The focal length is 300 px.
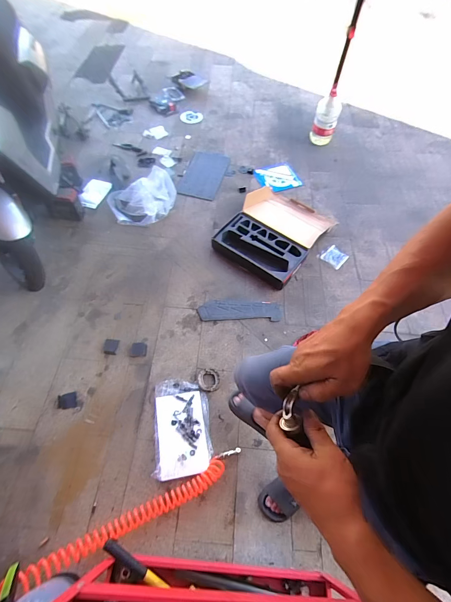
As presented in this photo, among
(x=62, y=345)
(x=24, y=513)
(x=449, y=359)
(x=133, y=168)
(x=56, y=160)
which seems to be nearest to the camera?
(x=449, y=359)

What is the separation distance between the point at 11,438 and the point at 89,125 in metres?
1.807

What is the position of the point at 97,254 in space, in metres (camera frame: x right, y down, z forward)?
(-0.655, -0.239, 1.512)

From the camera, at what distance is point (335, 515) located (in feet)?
0.897

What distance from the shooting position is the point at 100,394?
1.188 metres

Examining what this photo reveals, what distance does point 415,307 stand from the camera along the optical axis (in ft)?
1.109

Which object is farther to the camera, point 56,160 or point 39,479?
point 56,160

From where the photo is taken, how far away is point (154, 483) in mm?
1068

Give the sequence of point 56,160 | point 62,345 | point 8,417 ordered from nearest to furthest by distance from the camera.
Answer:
point 8,417 < point 62,345 < point 56,160

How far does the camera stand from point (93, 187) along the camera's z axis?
65.07 inches

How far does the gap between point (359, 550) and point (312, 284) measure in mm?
1310

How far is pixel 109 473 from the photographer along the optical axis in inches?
42.03

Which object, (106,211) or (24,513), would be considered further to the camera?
(106,211)

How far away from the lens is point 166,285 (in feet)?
4.789

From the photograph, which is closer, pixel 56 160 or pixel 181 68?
pixel 56 160

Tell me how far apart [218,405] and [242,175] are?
52.43 inches

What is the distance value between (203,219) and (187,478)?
121.9cm

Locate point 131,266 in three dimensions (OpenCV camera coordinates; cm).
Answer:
(-47.4, -17.3, 149.5)

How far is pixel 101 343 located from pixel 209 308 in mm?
503

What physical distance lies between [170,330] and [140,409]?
1.152ft

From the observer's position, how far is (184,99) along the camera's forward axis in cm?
202.3

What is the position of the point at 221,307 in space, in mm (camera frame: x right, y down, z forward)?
(-19, 31, 1402)

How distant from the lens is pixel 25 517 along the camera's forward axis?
993 millimetres
